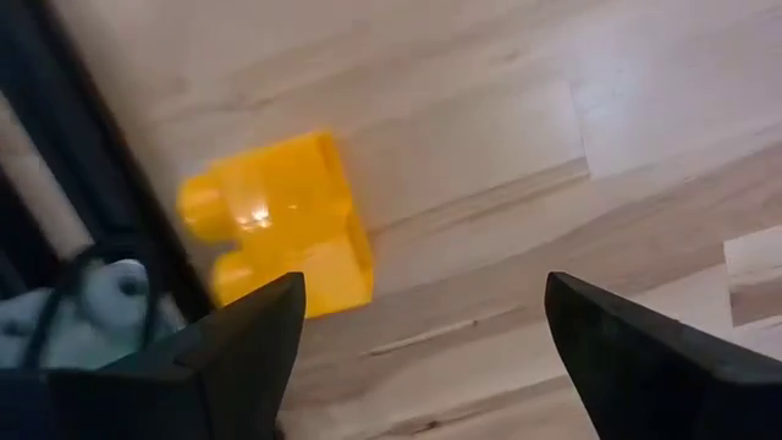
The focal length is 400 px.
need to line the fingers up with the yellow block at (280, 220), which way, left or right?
left
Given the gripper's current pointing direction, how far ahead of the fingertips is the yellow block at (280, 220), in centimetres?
2.7 centimeters
